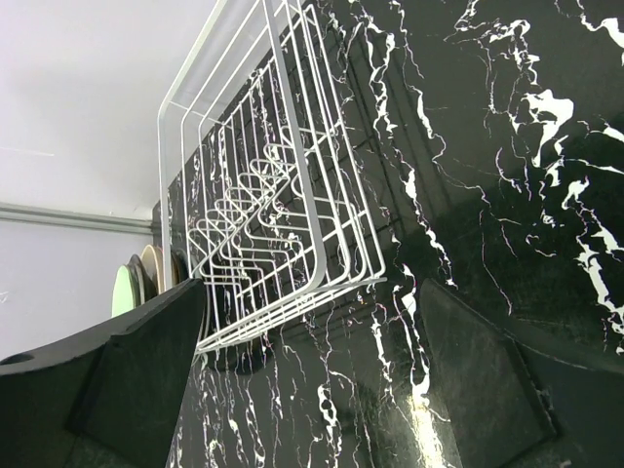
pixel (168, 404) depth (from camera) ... 4.5 in.
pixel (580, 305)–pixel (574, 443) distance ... 8.8 in.
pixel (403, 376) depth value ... 13.6 in.
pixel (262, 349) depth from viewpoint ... 20.6 in.
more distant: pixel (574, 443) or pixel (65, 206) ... Pixel (65, 206).
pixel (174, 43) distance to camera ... 21.8 in.
